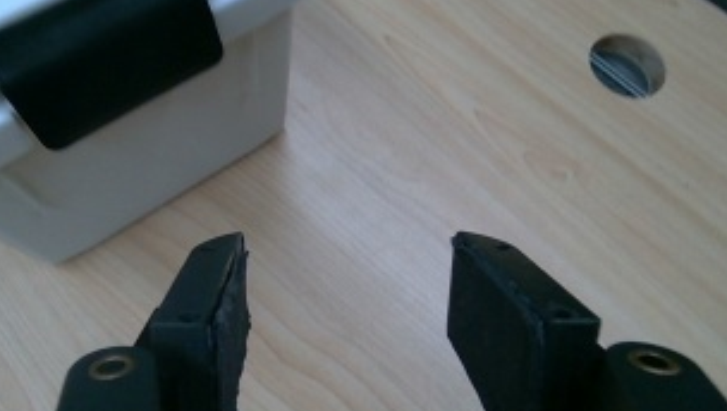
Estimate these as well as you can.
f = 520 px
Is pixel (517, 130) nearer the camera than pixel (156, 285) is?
Nope.
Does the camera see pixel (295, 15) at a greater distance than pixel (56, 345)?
Yep.
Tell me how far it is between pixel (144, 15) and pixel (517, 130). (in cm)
23.3 centimeters.
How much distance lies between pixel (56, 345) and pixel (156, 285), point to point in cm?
5.7 centimeters.
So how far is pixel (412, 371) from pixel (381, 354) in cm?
1.7 centimeters.
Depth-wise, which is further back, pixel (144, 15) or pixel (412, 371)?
Pixel (412, 371).
